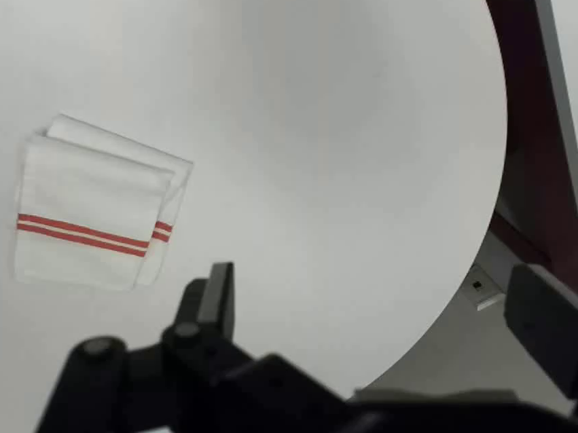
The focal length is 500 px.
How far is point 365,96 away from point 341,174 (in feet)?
0.317

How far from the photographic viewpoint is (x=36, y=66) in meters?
0.464

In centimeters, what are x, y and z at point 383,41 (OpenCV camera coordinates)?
(9.7, -18.1, 52.2)

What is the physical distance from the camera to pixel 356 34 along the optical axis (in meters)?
0.512

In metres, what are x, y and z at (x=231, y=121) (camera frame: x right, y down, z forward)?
(-0.061, -0.102, 0.533)

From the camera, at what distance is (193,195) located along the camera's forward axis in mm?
571

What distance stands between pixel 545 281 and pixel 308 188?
1.507ft

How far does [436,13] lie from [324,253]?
0.310m

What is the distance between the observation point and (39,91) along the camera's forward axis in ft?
1.562

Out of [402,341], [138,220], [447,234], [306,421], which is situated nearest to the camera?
[306,421]

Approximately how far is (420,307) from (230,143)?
400 millimetres

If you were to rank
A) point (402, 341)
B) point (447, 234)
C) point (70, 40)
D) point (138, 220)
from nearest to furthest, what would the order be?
point (70, 40), point (138, 220), point (447, 234), point (402, 341)

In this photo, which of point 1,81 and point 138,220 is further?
point 138,220

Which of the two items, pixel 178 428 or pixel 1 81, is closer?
pixel 178 428

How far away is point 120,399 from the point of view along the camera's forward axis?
0.305 feet

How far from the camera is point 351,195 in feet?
2.028

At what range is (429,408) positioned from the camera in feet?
0.314

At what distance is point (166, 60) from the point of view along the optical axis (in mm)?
486

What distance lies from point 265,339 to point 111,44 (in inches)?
17.59

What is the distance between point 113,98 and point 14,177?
137mm

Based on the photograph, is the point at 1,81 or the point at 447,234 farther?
the point at 447,234

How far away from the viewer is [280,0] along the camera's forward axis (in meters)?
0.481

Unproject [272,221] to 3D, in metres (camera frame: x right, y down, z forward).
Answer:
(-0.020, 0.006, 0.614)
